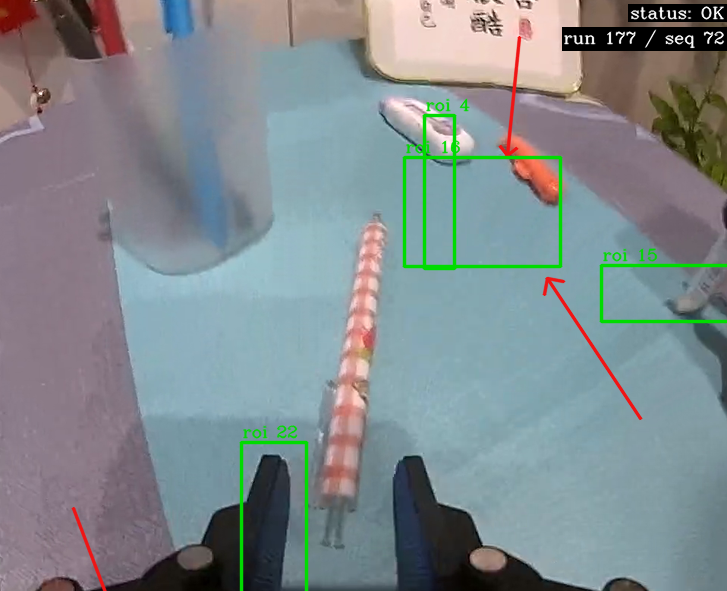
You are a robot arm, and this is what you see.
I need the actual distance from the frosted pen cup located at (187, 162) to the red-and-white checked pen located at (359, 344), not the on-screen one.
My estimate is 8.9 centimeters.
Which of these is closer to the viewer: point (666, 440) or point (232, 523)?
Looks like point (232, 523).
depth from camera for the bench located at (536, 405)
It's 14.3 centimeters away.
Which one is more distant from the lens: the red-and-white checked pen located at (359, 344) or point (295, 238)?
point (295, 238)
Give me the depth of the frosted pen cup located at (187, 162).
It's about 15.3 centimeters away.
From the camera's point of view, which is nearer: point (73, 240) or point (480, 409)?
Point (480, 409) is nearer the lens.
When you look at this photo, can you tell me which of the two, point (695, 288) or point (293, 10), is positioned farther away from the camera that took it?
Point (293, 10), it's more distant.
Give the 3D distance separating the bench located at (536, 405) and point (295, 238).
Roughly 12.0 centimeters in a straight line.
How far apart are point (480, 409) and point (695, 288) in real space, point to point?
The distance is about 11.8 centimeters.
